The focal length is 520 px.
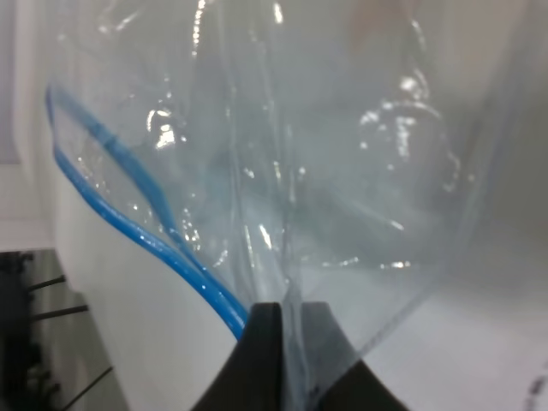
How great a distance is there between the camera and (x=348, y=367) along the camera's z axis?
3.51 inches

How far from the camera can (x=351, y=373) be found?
0.087m

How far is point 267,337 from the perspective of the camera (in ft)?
0.323
